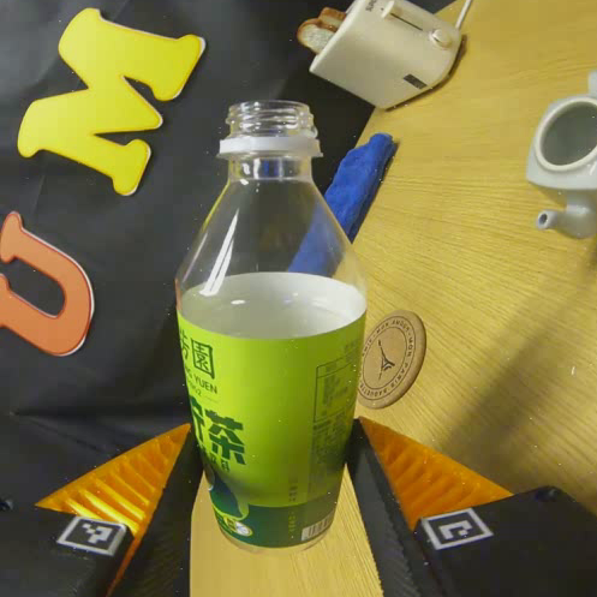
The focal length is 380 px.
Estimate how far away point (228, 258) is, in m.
0.103
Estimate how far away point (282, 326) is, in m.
0.095
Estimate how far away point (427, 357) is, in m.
0.238
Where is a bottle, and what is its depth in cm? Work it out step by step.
Location: (272, 281)
Opposite edges: (179, 326), (363, 326)
Apparent span = 363 - 179 = 184 px
Physical span ≈ 5.1 cm
Distance = focal length * physical span / apparent span = 380 * 5.1 / 184 = 10.5 cm
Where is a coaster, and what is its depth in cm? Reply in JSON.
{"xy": [394, 341], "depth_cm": 27.6}
